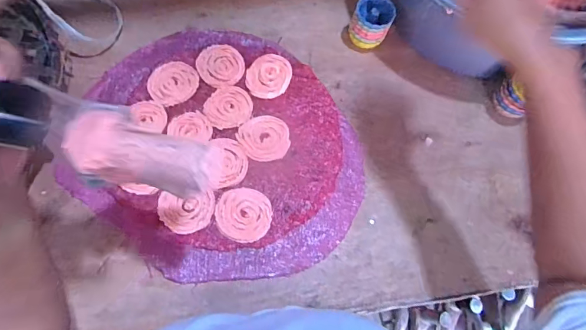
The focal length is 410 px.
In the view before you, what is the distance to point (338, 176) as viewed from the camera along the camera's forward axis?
62.3 centimetres

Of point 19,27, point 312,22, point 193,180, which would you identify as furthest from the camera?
point 312,22

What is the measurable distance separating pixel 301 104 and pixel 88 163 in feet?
1.28

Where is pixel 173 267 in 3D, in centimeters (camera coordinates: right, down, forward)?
(-16.0, 13.6, 55.4)

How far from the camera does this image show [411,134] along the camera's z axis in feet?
2.20

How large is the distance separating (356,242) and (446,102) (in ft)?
0.93

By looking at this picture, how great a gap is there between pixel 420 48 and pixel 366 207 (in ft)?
0.96

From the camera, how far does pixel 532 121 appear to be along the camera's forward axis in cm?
39.7

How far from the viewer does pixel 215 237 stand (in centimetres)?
57.2

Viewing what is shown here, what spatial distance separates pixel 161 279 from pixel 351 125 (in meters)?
0.36

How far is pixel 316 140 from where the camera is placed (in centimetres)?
63.7

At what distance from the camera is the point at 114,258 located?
1.811 ft

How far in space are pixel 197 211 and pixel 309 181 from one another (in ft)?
0.54

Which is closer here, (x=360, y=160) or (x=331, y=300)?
(x=331, y=300)

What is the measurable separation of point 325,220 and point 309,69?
0.25 m

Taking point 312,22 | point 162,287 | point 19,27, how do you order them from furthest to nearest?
point 312,22
point 19,27
point 162,287

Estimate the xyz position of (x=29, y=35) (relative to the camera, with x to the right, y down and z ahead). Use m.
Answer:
(-0.418, -0.205, 0.618)

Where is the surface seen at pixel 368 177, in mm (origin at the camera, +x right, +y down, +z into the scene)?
(113, 17, 637)

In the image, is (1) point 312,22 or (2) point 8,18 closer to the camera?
(2) point 8,18

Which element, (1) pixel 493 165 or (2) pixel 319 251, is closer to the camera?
(2) pixel 319 251

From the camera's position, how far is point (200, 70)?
656mm

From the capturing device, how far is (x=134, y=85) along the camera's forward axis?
25.27 inches

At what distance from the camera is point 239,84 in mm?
658
